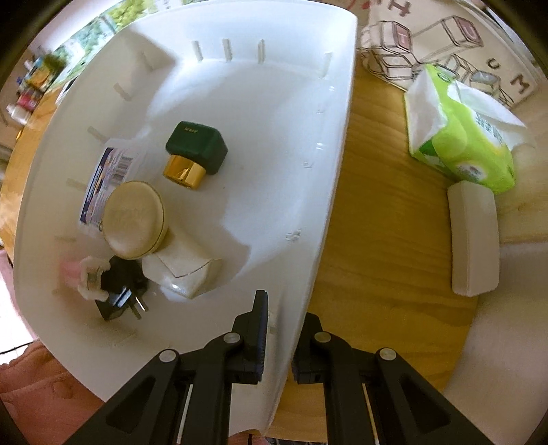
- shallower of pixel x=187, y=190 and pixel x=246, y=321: Pixel x=246, y=321
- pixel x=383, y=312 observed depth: 145 millimeters
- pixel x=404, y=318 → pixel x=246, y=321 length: 135 millimeters
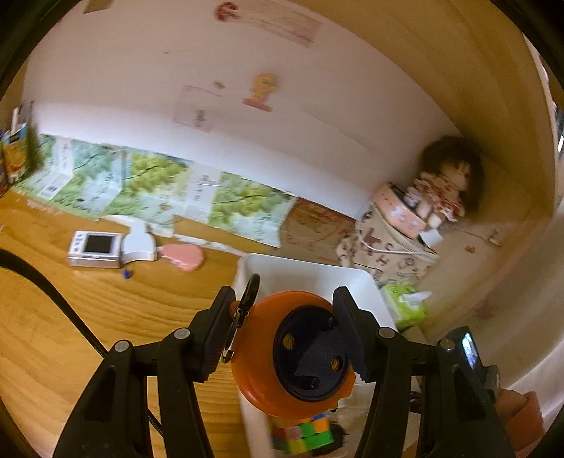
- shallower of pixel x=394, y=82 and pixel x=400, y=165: Pixel x=394, y=82
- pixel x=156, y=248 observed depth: 298 millimeters
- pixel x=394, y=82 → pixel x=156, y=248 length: 495 millimeters
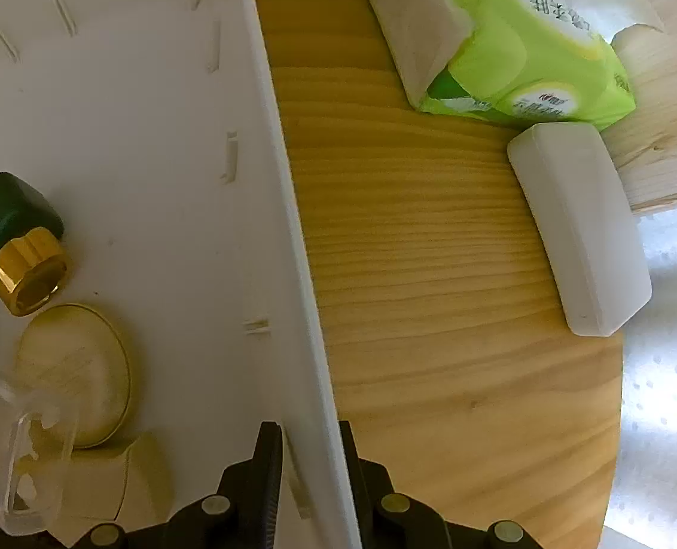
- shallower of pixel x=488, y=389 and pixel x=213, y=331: Pixel x=213, y=331
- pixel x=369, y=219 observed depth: 174 millimeters
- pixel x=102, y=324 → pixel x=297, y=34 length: 183 millimeters
